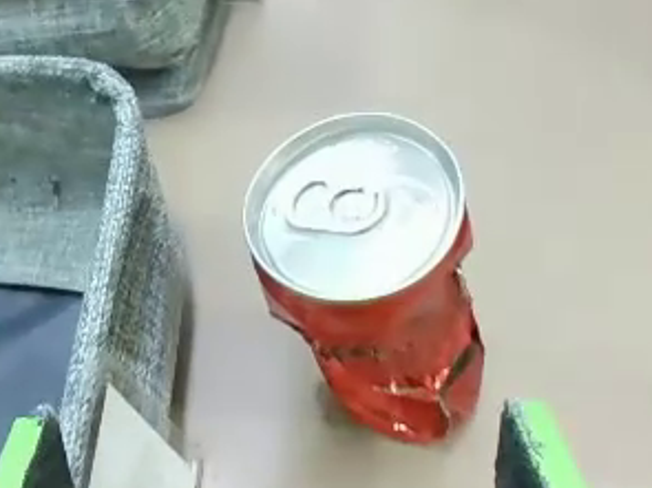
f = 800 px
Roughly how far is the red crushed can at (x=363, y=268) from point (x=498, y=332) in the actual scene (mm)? ~140 millimetres
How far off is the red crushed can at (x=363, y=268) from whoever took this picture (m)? ~0.175 metres
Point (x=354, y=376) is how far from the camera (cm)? ~22.8 centimetres
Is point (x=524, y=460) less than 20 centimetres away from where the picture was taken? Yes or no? yes
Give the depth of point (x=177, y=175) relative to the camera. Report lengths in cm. ~34.1 centimetres
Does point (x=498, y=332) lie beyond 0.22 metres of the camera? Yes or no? yes
